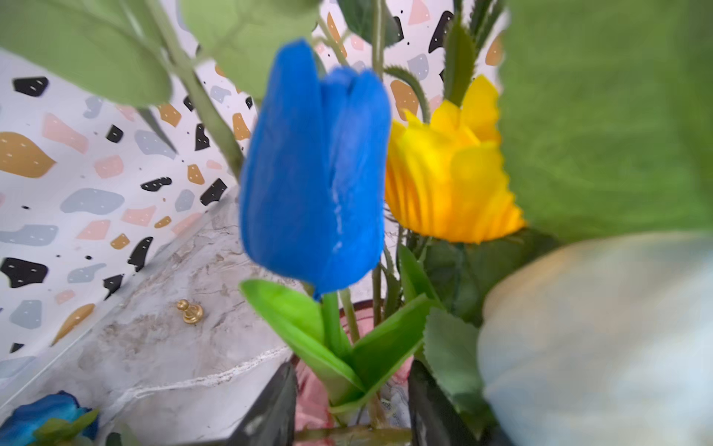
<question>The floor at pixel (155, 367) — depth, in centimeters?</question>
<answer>30.4 centimeters</answer>
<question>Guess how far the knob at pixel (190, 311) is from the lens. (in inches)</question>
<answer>13.4 inches</answer>
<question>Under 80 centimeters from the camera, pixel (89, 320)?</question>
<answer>Yes</answer>
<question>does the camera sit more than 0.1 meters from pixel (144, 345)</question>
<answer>Yes</answer>
